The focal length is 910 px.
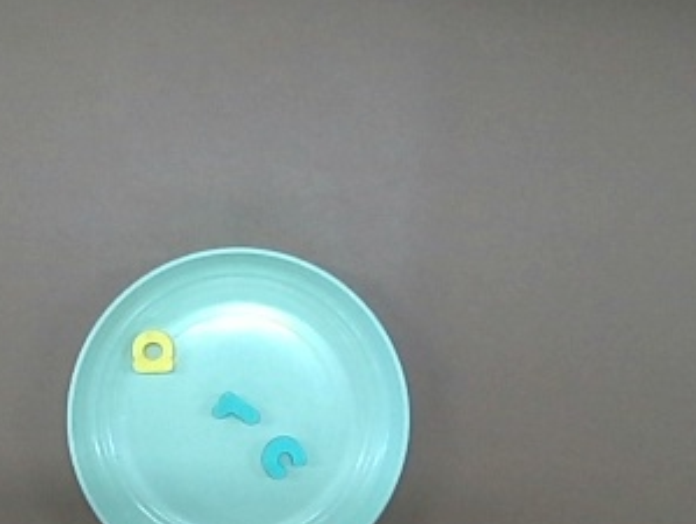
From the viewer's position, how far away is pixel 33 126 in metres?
0.536

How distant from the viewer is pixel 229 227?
547 mm

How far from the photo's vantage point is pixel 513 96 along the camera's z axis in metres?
0.576

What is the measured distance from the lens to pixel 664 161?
1.920 feet

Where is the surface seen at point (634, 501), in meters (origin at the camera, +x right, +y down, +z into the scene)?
(0.171, 0.146, 0.568)

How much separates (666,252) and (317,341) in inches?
8.66

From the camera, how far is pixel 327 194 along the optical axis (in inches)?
21.92

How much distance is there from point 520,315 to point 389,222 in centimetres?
9.7

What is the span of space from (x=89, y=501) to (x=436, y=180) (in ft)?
0.941

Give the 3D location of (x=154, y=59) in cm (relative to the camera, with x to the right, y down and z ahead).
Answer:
(-11.9, -12.4, 54.9)

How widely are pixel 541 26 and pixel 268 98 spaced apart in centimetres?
17.3

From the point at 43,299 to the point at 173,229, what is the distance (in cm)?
9.0

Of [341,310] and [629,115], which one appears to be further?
[629,115]

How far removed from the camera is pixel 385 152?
1.848ft

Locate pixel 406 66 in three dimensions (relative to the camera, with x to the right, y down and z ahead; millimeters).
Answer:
(34, -119, 569)

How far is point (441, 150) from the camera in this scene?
568 millimetres

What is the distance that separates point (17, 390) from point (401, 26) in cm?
32.3

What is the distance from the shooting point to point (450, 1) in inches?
22.65

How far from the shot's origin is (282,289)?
0.537 m

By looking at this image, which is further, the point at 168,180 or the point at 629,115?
the point at 629,115
